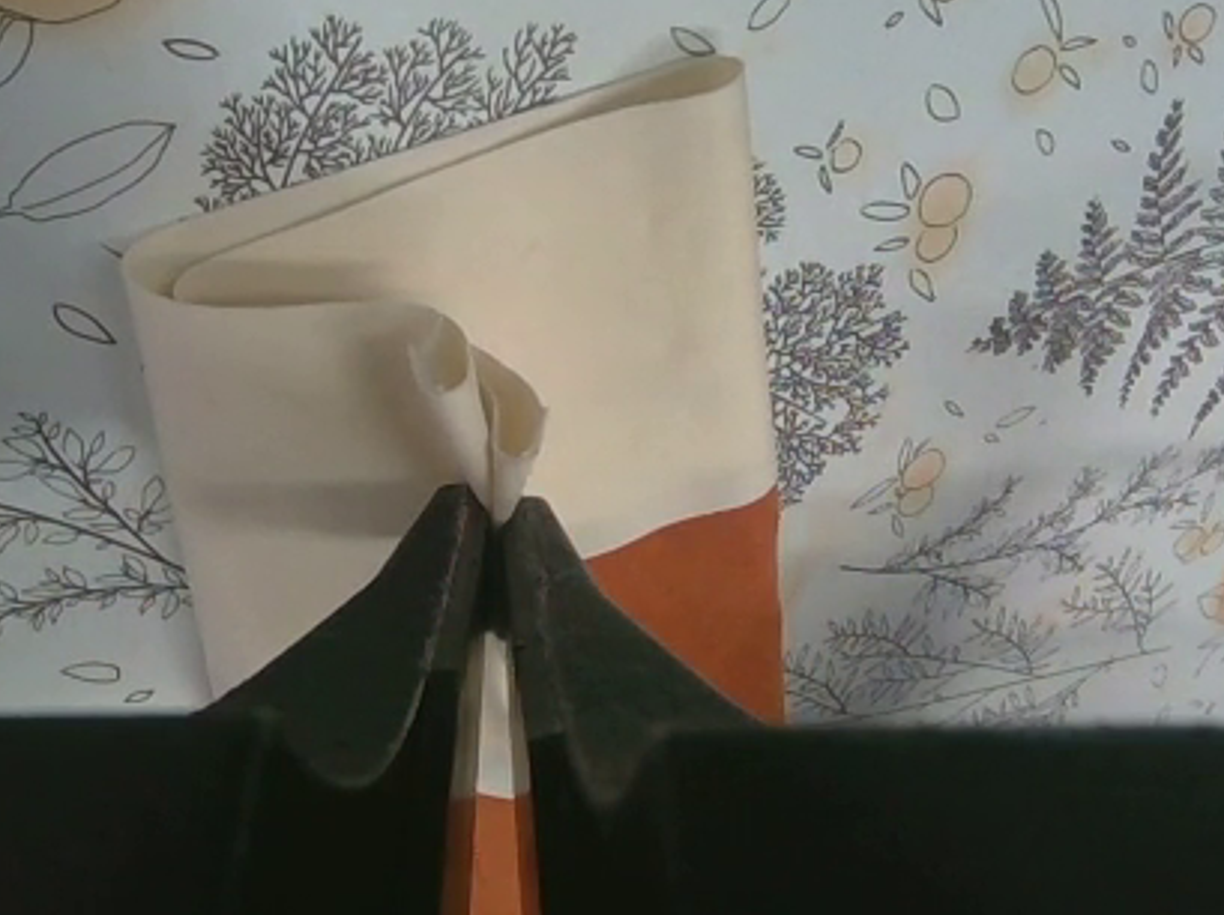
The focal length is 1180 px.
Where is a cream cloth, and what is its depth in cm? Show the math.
Location: (516, 294)
Opposite edges: (164, 468), (757, 278)
Size in the image = sqrt((757 - 164)**2 + (468 - 278)**2) = 623 px
Actual size ~ 9.1 cm
Depth = focal length * actual size / size in the image = 1180 * 9.1 / 623 = 17.2 cm
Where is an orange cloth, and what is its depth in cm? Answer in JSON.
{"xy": [695, 584], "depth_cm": 20.7}
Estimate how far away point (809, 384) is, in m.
0.203
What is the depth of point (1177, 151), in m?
0.208
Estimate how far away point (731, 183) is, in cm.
17.0
